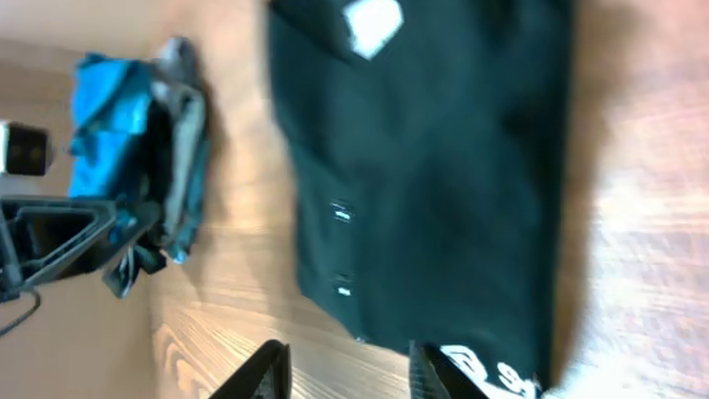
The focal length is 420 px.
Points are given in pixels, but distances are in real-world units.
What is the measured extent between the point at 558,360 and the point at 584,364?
0.036 ft

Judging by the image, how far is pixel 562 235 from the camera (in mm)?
178

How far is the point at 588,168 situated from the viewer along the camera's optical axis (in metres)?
0.170

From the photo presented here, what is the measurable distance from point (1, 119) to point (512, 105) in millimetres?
945

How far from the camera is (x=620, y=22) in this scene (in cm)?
15.9

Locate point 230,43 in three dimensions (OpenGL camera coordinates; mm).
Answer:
(-137, 172, -461)

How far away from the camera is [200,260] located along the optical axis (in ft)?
1.887

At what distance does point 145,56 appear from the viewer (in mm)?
812

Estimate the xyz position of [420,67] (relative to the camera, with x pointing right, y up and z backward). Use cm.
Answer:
(3.1, 6.2, -19.8)

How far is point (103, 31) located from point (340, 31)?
738 mm

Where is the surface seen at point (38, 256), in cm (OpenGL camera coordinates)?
(-22.0, -4.0, -28.6)

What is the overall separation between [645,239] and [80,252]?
1.116ft

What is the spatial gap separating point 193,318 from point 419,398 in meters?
0.598

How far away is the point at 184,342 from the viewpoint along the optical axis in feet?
2.191

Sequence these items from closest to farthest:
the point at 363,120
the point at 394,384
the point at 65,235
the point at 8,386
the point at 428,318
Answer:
the point at 428,318, the point at 363,120, the point at 394,384, the point at 65,235, the point at 8,386

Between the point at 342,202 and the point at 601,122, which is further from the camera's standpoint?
the point at 342,202

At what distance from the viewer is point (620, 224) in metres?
0.161

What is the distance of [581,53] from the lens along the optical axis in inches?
6.70

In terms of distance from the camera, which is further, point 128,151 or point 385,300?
point 128,151

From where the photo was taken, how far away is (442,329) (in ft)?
0.650

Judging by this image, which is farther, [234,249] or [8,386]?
[8,386]

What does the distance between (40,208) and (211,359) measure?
341mm

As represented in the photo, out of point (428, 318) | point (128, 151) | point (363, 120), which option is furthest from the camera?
point (128, 151)
